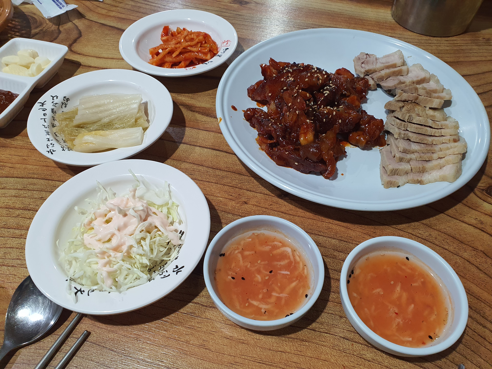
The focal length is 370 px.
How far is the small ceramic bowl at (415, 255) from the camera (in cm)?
27.9
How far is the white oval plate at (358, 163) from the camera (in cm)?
40.6
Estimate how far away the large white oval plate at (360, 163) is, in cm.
40.6
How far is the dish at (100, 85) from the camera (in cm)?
39.0
